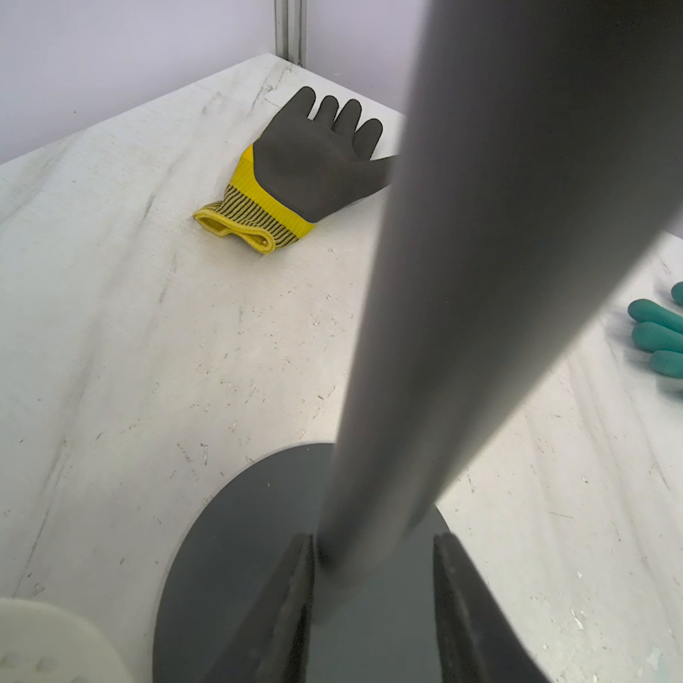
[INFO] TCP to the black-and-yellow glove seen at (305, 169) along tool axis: 0.290 meters
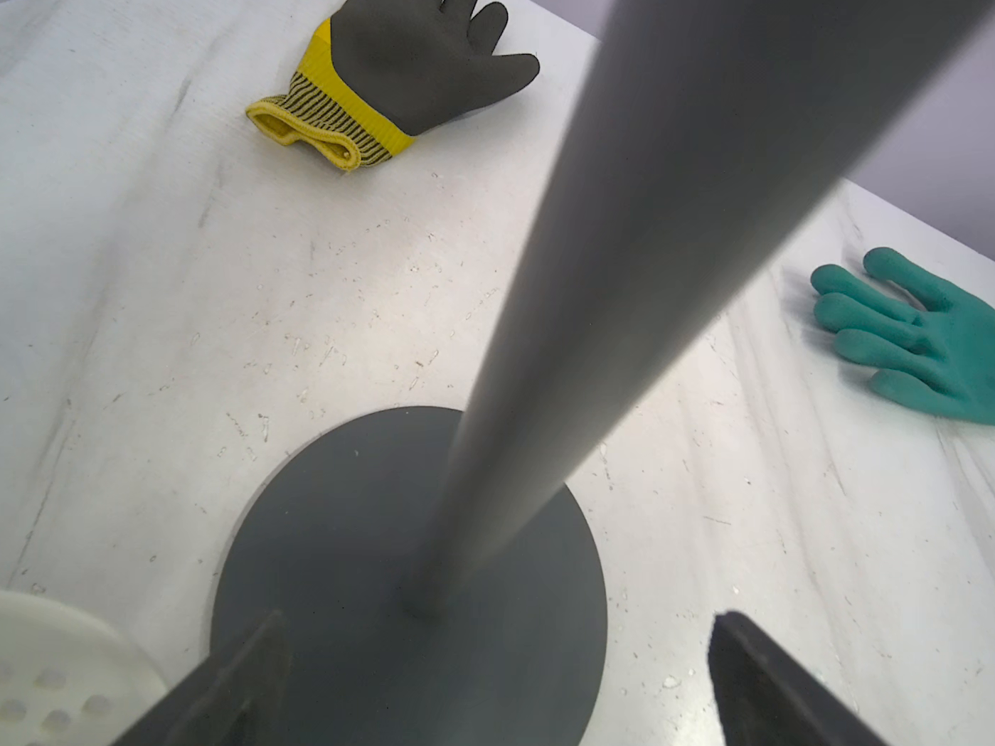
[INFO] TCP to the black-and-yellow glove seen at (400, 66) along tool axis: 0.282 meters
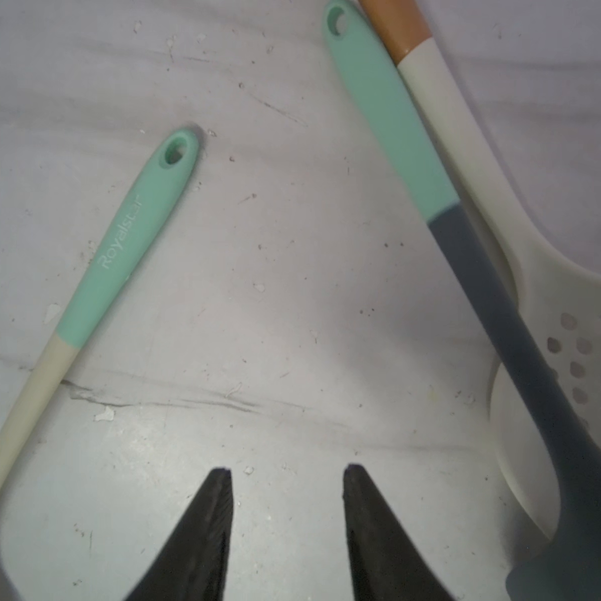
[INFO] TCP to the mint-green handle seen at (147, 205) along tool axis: 0.095 meters
